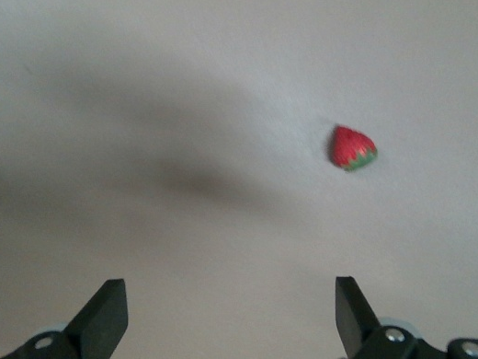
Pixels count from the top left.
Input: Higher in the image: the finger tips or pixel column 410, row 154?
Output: In the image, pixel column 410, row 154 appears higher than the finger tips.
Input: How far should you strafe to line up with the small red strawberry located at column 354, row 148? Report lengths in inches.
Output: Roughly 3.3 inches right.
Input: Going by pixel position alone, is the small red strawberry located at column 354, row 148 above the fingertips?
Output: Yes.
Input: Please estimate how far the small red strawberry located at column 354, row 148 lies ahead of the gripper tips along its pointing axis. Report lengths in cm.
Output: 10.4 centimetres from the fingertips.
